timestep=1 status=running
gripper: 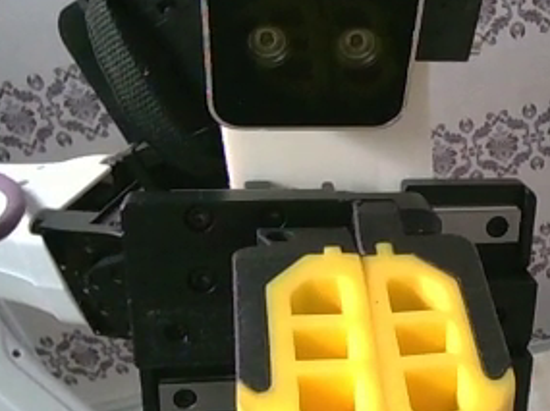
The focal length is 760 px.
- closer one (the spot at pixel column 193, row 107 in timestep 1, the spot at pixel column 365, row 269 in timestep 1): spot at pixel column 365, row 269 in timestep 1
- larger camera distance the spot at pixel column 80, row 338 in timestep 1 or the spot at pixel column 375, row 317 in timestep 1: spot at pixel column 80, row 338 in timestep 1
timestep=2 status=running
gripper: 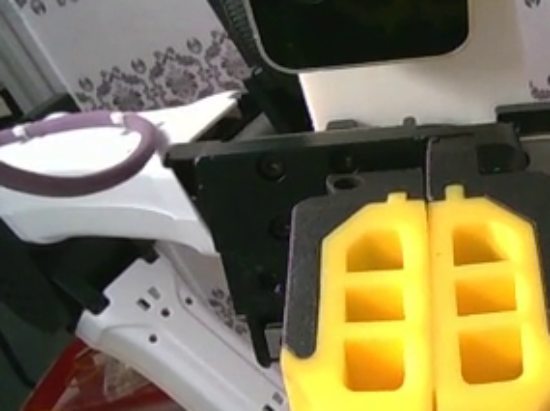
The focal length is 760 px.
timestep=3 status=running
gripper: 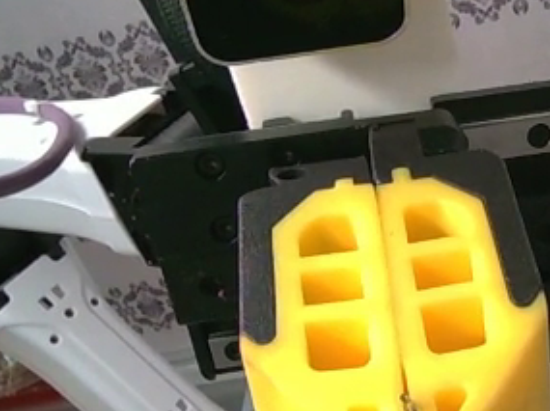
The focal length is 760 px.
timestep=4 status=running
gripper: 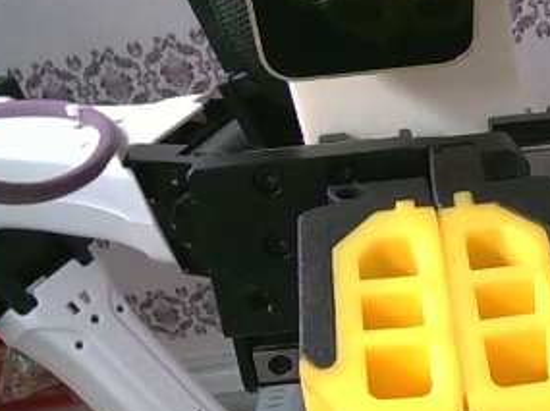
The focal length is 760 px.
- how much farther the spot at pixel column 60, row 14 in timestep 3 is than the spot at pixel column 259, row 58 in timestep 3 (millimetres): 543
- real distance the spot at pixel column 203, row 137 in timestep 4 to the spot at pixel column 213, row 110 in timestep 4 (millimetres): 19
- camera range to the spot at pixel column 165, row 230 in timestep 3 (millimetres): 173
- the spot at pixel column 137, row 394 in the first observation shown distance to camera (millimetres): 858
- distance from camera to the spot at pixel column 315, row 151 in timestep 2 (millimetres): 166
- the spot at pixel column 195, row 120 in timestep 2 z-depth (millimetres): 351
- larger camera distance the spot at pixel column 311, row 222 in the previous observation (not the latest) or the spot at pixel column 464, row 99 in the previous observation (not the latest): spot at pixel column 464, row 99 in the previous observation (not the latest)
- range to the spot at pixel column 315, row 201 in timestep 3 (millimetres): 143
